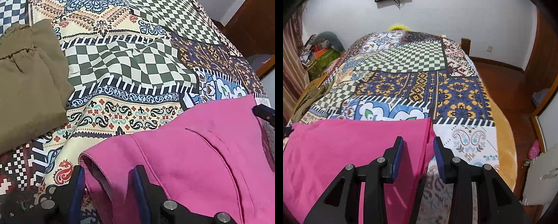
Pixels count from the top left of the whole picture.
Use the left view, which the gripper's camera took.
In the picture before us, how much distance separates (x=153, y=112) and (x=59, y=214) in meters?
0.144

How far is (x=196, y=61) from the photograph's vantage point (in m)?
0.296

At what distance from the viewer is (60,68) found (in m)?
0.173

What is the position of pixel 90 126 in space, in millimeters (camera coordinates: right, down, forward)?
(-36, 11, 135)

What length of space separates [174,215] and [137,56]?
18.9 centimetres

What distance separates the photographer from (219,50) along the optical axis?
0.389 m

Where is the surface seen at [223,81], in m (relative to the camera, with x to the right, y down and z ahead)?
(0.153, -0.054, 0.290)

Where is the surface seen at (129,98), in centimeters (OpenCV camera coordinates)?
(-0.8, -1.3, 18.1)

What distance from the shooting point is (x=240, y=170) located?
130 mm

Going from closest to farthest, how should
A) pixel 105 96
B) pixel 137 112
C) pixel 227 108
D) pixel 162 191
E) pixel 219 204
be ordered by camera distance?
1. pixel 162 191
2. pixel 219 204
3. pixel 105 96
4. pixel 137 112
5. pixel 227 108

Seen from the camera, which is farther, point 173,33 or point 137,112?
point 173,33

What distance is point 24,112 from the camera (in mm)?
123

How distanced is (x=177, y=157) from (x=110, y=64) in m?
0.118

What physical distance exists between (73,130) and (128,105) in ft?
0.207

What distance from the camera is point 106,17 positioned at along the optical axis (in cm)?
24.2

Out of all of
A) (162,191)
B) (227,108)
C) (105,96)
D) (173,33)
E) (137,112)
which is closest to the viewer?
(162,191)

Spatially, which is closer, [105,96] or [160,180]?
[160,180]

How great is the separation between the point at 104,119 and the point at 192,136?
74mm

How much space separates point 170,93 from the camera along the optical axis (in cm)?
20.7

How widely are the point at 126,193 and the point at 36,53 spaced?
0.170m

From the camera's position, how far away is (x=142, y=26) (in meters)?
0.266

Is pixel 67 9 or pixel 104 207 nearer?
pixel 104 207

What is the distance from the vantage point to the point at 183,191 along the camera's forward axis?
0.112 m
